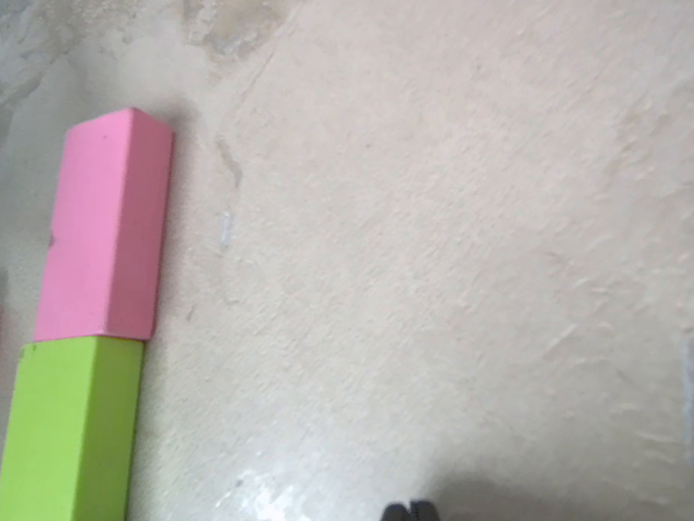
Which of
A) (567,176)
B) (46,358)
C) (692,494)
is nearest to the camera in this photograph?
(692,494)

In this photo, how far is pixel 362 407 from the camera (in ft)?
0.367

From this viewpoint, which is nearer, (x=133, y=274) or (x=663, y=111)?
(x=663, y=111)

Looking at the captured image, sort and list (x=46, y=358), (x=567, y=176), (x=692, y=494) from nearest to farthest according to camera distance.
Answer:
(x=692, y=494) < (x=567, y=176) < (x=46, y=358)

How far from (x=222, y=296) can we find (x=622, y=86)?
0.108 meters

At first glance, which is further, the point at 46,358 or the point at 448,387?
the point at 46,358

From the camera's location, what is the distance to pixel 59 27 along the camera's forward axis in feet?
0.693

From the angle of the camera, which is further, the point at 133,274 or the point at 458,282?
the point at 133,274

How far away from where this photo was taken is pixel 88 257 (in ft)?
0.475

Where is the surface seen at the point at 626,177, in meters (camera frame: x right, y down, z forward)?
(0.056, -0.016, 0.094)

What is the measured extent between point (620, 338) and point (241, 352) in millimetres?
89

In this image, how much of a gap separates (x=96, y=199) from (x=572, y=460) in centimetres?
13.5

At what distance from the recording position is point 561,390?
0.092 metres

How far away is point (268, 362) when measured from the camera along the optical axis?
0.127 metres

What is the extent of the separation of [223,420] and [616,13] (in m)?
0.127

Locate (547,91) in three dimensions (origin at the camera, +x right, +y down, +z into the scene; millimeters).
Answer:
(45, -35, 106)

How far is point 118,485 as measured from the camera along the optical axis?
5.33 inches

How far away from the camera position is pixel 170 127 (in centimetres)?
16.0

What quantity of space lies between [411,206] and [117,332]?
82mm

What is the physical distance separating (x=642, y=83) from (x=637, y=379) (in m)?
0.056

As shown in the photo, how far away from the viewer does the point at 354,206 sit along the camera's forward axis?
12.5 cm

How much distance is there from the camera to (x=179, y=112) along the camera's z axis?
164 millimetres

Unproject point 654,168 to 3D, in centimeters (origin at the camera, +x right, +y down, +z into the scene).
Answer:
(6.1, -1.7, 9.2)
